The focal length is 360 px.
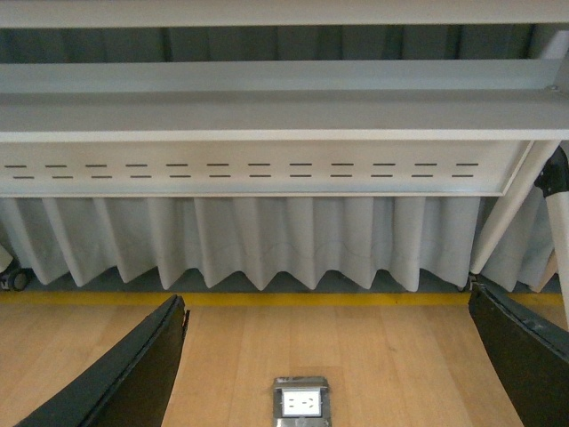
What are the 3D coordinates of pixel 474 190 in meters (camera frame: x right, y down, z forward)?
(0.434, -0.062, 0.807)

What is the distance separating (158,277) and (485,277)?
941 millimetres

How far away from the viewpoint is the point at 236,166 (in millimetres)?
795

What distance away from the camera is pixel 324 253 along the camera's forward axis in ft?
3.102

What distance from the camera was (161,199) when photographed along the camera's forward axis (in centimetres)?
87.2

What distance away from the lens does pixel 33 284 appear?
40.50 inches

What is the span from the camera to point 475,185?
798 mm

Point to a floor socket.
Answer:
(300, 401)

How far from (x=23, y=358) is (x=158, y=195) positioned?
472mm

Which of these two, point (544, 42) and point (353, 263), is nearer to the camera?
point (544, 42)

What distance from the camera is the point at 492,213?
870 mm

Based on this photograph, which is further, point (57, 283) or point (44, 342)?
point (57, 283)

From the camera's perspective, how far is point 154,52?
0.723 meters

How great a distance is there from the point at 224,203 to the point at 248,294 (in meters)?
0.259

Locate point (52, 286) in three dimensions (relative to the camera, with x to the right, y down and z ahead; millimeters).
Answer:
(-673, 198, 1017)

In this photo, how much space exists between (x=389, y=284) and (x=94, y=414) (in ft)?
3.268

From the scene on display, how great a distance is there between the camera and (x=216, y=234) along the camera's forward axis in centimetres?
93.8

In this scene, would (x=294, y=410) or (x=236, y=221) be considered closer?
(x=294, y=410)
